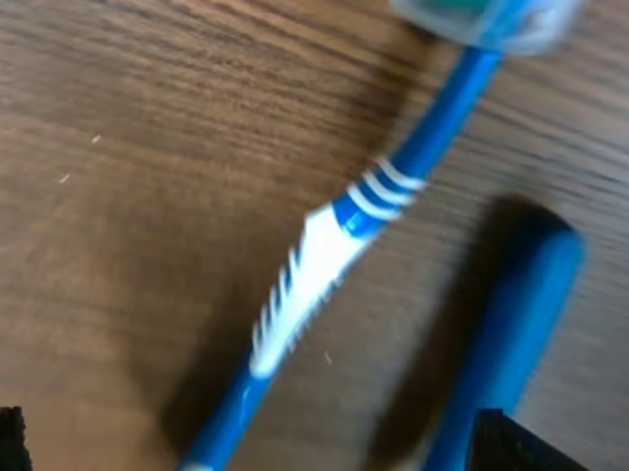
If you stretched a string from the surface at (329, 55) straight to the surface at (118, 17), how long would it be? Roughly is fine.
About 36 millimetres, straight-line.
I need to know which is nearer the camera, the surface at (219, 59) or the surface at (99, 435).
Looks like the surface at (219, 59).
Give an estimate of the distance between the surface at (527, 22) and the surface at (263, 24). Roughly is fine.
Estimated: 41 millimetres.
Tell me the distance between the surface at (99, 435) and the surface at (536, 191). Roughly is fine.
Close to 113 millimetres.
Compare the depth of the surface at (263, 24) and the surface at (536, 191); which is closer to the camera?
The surface at (263, 24) is nearer the lens.
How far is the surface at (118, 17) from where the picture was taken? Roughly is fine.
95 millimetres or so.
